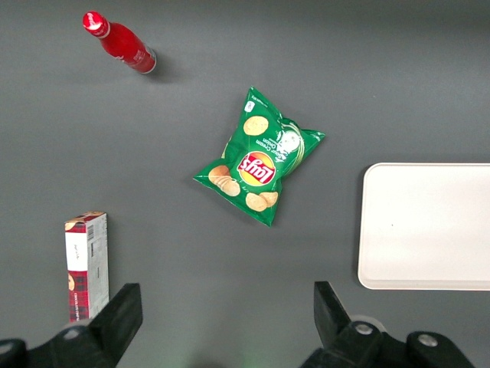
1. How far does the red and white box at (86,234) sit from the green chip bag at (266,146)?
14.5 inches or so.
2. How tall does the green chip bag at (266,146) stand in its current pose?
It's 3.1 inches tall.
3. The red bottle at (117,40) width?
Around 1.9 inches across.
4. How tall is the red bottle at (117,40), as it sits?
I'd say 6.7 inches.
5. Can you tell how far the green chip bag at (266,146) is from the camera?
Depth: 20.5 inches.
